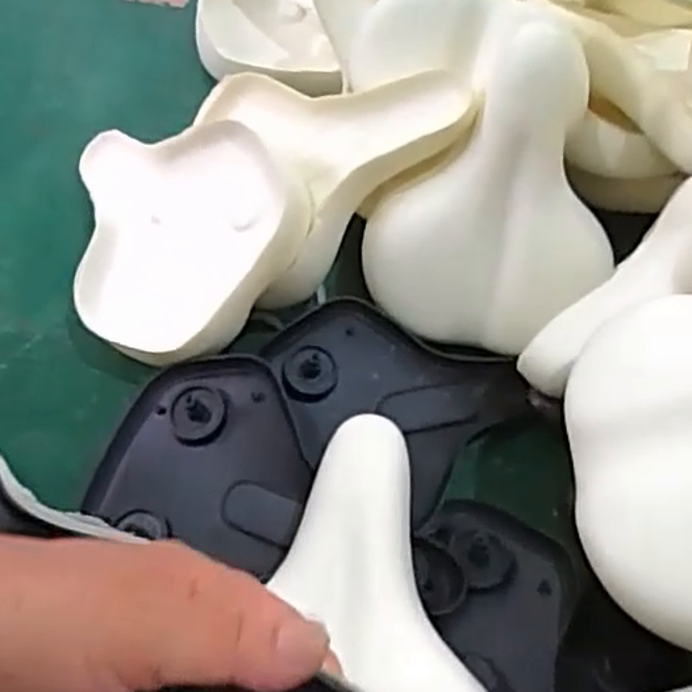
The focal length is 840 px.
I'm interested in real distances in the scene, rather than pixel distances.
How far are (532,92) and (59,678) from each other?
1.552ft

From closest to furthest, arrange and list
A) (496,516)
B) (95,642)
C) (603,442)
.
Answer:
(95,642)
(603,442)
(496,516)

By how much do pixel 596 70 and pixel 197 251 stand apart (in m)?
0.358

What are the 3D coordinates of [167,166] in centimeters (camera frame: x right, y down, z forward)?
(-14.5, -14.7, 66.6)

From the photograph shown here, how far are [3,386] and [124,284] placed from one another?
11.9cm

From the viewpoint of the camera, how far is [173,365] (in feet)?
2.050

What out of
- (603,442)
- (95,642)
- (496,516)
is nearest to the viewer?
(95,642)

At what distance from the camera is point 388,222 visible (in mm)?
648

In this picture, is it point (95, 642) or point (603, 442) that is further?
point (603, 442)

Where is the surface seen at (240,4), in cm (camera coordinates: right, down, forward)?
(-11.6, -37.1, 86.5)

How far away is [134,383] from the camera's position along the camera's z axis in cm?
66.0

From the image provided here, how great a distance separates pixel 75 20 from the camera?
3.043ft

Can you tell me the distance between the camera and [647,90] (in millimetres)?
659

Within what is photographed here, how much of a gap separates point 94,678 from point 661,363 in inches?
14.12

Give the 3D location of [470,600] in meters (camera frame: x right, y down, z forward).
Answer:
(0.078, 0.156, 0.577)

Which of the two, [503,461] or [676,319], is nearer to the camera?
[676,319]

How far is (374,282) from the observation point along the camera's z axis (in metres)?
0.672

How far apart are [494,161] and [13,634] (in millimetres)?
466

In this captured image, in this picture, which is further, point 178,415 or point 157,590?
point 178,415

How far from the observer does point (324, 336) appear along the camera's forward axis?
0.656 metres

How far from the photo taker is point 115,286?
25.29 inches

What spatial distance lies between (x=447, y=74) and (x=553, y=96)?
84mm

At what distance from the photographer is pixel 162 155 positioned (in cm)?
66.8
